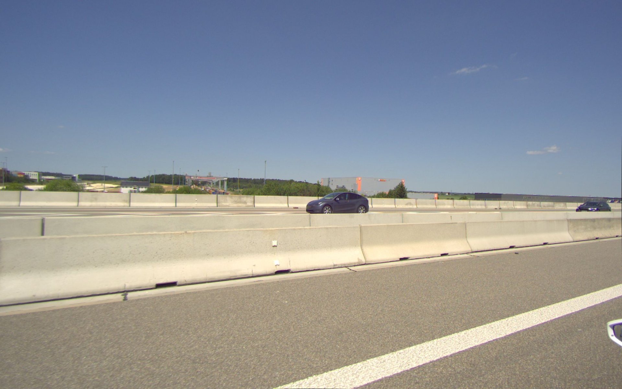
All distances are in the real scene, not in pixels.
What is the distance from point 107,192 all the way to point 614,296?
98.7 feet

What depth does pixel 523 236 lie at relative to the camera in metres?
10.5

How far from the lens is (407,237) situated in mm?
7943

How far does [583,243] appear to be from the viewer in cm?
1057

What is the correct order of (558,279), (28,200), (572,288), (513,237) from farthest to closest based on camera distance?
(28,200) > (513,237) > (558,279) > (572,288)

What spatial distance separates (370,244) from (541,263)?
13.1ft

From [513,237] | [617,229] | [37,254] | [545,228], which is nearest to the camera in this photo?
[37,254]

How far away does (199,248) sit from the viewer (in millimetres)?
5427

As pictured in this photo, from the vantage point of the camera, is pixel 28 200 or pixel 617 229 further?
pixel 28 200

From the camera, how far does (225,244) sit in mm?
5636

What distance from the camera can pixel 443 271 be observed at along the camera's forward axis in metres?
6.39

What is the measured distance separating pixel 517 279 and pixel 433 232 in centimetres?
266

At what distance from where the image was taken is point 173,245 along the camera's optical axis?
5204 mm

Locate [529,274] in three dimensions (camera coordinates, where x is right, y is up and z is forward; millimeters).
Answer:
(4270, -1463, 6294)

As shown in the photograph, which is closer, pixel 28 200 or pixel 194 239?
pixel 194 239

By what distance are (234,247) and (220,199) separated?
990 inches

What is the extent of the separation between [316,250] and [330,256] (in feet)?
1.14

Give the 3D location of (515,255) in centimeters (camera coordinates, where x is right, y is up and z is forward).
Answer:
(523, -146, 824)

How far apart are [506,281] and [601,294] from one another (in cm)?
127

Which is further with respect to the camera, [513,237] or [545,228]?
[545,228]

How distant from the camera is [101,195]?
2578cm

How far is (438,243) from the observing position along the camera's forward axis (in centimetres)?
838

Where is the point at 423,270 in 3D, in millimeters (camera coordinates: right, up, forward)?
(2186, -1400, 6345)
